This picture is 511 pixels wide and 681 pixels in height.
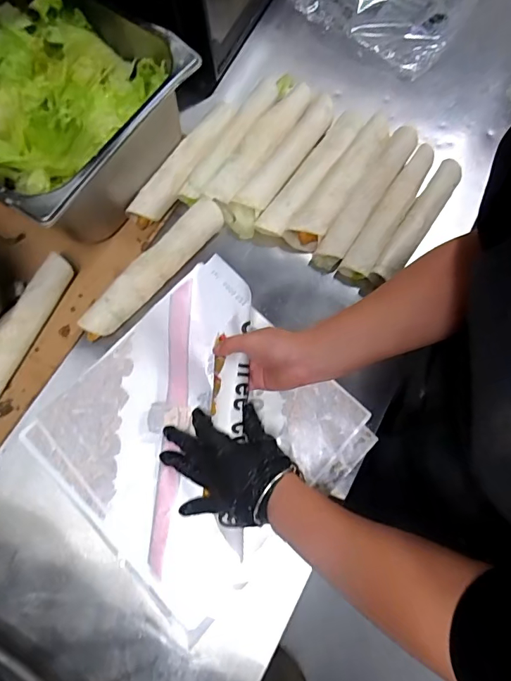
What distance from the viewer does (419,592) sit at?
0.969 feet

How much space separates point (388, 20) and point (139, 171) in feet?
1.518

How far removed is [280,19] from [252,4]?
5.0cm

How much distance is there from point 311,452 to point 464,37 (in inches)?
26.79

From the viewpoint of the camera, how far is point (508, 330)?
26.6 cm

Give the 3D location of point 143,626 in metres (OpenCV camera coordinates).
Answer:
(-0.114, 0.297, 0.498)

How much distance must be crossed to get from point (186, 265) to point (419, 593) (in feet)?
1.425

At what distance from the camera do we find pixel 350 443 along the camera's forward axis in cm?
53.0

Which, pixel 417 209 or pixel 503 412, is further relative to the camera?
pixel 417 209

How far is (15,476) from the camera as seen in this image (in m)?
0.538

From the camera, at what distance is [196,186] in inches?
23.09

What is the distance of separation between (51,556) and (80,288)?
307 mm

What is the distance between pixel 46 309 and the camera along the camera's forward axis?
56.3cm

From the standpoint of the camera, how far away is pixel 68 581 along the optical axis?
20.28 inches

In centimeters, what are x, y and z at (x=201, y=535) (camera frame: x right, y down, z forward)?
(-5.7, 21.3, 51.3)

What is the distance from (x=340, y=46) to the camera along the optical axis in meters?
0.660

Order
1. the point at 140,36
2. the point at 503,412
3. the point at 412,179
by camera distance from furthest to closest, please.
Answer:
the point at 412,179 > the point at 140,36 > the point at 503,412

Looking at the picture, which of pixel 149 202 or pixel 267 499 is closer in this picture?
pixel 267 499

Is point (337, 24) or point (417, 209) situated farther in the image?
point (337, 24)

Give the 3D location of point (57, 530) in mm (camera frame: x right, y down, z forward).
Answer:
(-214, 206, 523)

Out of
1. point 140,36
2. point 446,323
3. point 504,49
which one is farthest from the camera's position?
point 504,49

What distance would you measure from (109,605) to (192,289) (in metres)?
0.357

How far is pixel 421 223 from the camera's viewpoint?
55.1cm
